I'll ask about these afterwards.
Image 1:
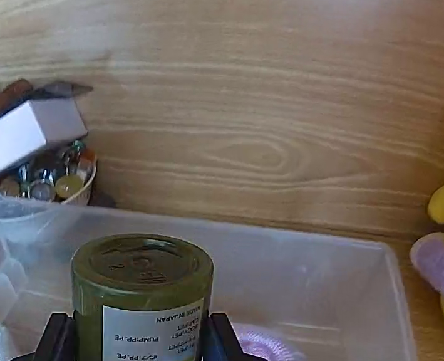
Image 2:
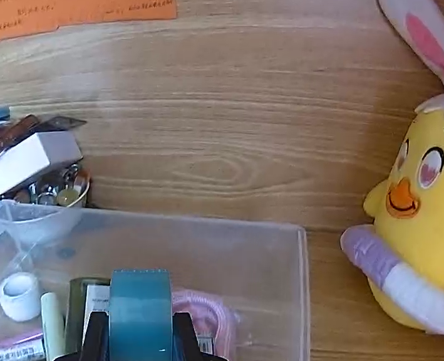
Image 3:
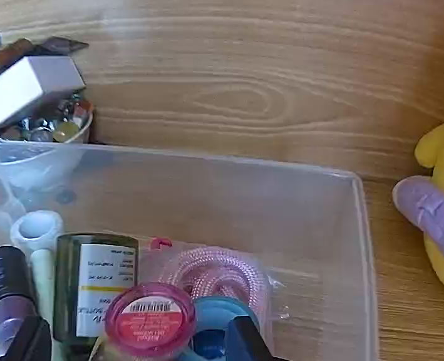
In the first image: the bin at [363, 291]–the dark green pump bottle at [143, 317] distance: 17.0 centimeters
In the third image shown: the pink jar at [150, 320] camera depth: 13.8 centimeters
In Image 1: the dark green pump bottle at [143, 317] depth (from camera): 8.9 centimeters
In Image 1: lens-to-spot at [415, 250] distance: 25.2 centimeters
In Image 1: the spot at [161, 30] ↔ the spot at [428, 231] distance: 28.3 centimeters
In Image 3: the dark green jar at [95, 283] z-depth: 15.8 centimeters
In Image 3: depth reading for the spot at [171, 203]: 25.0 centimeters
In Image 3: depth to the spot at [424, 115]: 29.6 centimeters
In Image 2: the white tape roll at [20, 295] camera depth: 26.4 centimeters
